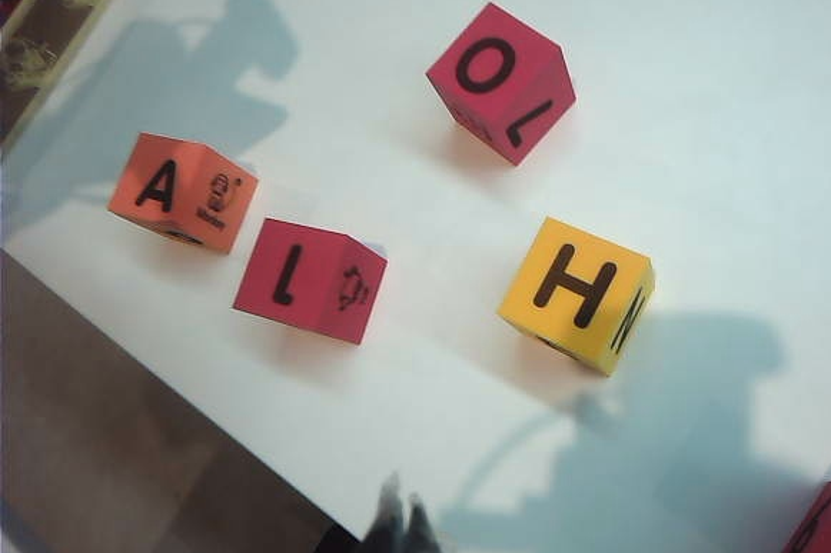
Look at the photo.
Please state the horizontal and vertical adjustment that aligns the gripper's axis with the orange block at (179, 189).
Aligning the claw with the orange block at (179, 189) in the gripper frame takes 15.6 cm to the left and 7.2 cm down.

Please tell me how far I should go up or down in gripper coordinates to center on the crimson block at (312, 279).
In the gripper's own frame, the vertical correction needed to align with the crimson block at (312, 279) is 9.2 cm down.

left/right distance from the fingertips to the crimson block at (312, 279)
The left-right offset of the crimson block at (312, 279) with respect to the end effector is 7.1 cm to the left.

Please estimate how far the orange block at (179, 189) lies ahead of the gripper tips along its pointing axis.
Measured along the approach axis, the fingertips are short of the orange block at (179, 189) by 26.7 cm.

